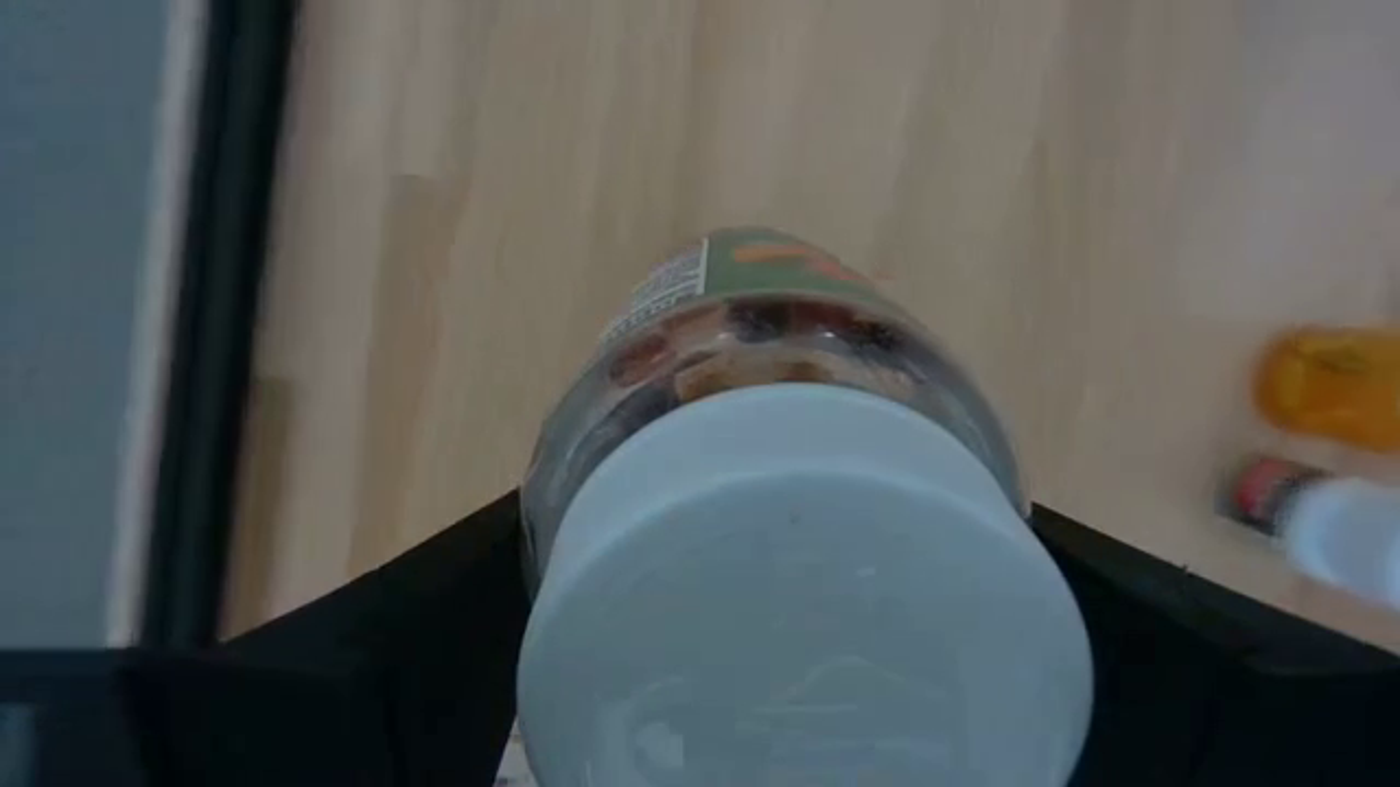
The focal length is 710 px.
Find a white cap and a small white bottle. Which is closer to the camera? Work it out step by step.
White cap: pixel (810, 624), depth ≈ 5.8 cm
Small white bottle: pixel (1328, 514), depth ≈ 21.0 cm
Depths: 5.8 < 21.0
Answer: white cap
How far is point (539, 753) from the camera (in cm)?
6.1
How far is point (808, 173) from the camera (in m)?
0.20
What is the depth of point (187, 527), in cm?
23.4
